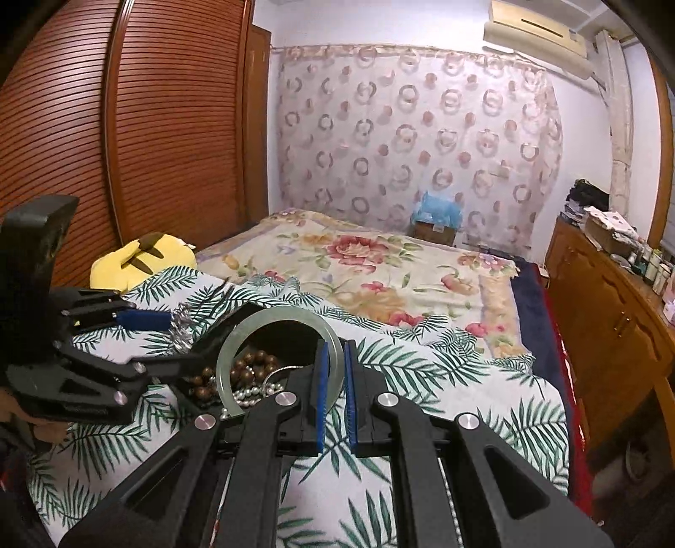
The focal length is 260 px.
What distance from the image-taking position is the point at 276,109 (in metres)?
1.87

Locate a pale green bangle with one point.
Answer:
(274, 317)

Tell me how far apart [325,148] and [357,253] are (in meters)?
1.27

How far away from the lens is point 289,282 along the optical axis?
81.5 cm

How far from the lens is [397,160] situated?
1783 millimetres

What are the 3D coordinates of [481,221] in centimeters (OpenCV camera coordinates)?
(110.5, -47.7, 171.9)

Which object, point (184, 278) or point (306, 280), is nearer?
point (184, 278)

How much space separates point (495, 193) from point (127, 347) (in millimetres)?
2113

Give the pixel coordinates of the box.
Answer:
(291, 333)

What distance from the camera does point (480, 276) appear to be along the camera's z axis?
1.02 m

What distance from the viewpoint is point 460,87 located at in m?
1.31

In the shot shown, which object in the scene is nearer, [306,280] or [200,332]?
[200,332]

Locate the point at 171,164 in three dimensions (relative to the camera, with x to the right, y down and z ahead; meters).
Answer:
(-0.669, -0.486, 0.815)

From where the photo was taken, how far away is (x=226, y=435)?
65 millimetres

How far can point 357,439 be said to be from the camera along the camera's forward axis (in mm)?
66

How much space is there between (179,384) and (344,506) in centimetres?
18.0

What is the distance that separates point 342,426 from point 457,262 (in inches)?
42.55

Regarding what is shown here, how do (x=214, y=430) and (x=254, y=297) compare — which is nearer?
(x=214, y=430)

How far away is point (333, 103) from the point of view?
1707 millimetres
